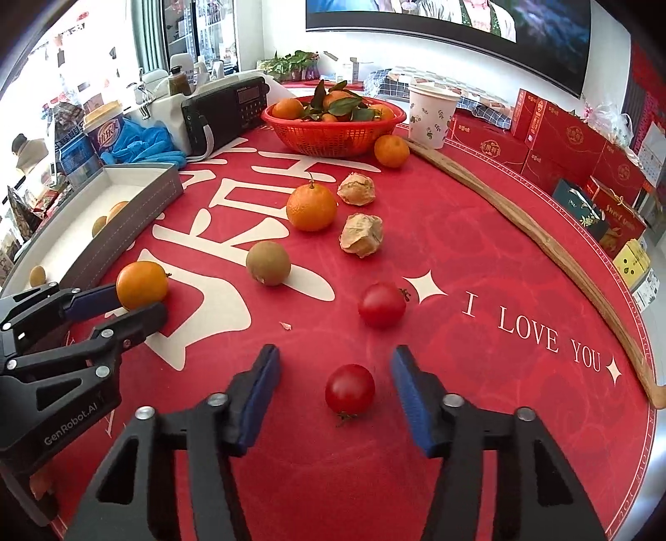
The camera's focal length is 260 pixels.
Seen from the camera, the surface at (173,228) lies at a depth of 19 centimeters.
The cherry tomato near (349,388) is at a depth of 10 centimeters.
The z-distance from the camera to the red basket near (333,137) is 23 centimeters.
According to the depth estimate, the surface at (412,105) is 27 centimeters from the camera.
